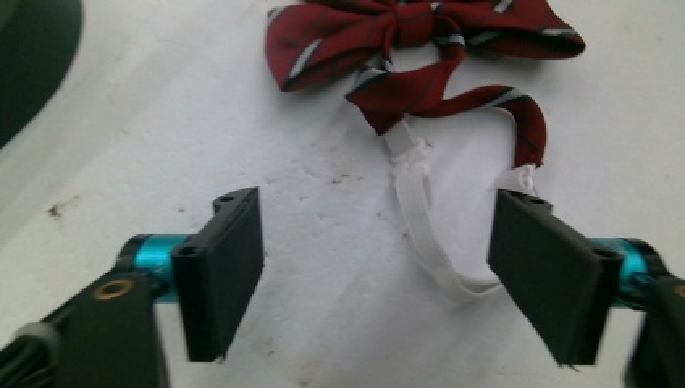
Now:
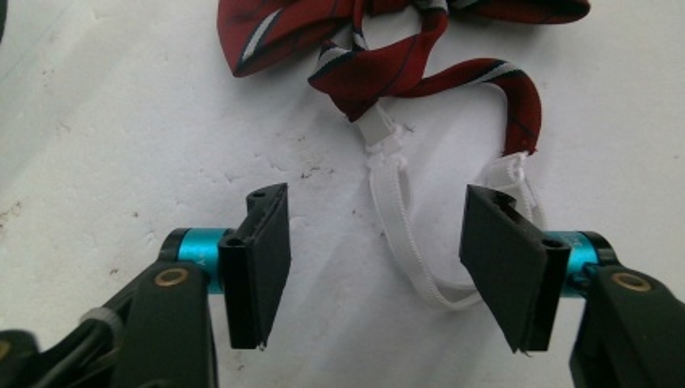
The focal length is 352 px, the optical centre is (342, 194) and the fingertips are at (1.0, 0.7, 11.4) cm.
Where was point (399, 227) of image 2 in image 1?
[424, 228]
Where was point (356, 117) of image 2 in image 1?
[383, 131]
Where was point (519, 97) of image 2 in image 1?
[527, 119]
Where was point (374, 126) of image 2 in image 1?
[399, 139]
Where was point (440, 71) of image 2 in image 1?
[457, 95]
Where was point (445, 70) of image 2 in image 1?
[462, 94]
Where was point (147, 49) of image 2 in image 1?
[200, 69]
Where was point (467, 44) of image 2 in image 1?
[480, 75]
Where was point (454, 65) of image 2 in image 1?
[470, 90]
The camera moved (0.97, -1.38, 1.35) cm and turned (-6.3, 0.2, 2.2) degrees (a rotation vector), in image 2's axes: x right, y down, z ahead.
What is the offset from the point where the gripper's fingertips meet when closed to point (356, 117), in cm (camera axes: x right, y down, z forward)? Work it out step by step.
Match in image 1: (383, 131)
Lens distortion: small
Corrected for the turn = (383, 131) rotated by (6.3, -0.2, -2.2) degrees = (380, 89)
Disparity in y = 89 - 117 = -28 px
Pixels from centre = 89 - 194 = -105 px
Depth = (focal length * move down - pixels from centre * move ahead) / disparity = (352 * (-1.38) - (-105) * 1.35) / (-28) = (-485.76 - (-141.75)) / (-28) = -344.01 / (-28) = 12.3 cm
Right of the camera = (x - centre x) * depth / focal length = (356 - 342) * 12.3 / 352 = 0.5 cm
Down from the camera = (y - centre y) * depth / focal length = (117 - 194) * 12.3 / 352 = -2.7 cm
From the fingertips = (right, down, depth) - fingertips = (0.5, -2.7, 12.3) - (1.0, 0.7, 11.4) = (-0.5, -3.4, 0.9) cm
Is that point where the fingertips would close? no
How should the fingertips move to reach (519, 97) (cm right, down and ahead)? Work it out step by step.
Match in image 1: (527, 119)
Lens distortion: small
Corrected for the turn = (527, 119) rotated by (6.3, -0.2, -2.2) degrees = (527, 70)
Disparity in y = 70 - 97 = -27 px
Pixels from centre = 70 - 194 = -124 px
Depth = (focal length * move down - pixels from centre * move ahead) / disparity = (352 * (-1.38) - (-124) * 1.35) / (-27) = (-485.76 - (-167.4)) / (-27) = -318.36 / (-27) = 11.8 cm
Right of the camera = (x - centre x) * depth / focal length = (519 - 342) * 11.8 / 352 = 5.9 cm
Down from the camera = (y - centre y) * depth / focal length = (97 - 194) * 11.8 / 352 = -3.3 cm
From the fingertips = (right, down, depth) - fingertips = (5.9, -3.3, 11.8) - (1.0, 0.7, 11.4) = (4.9, -4.0, 0.4) cm
Is that point where the fingertips would close? no
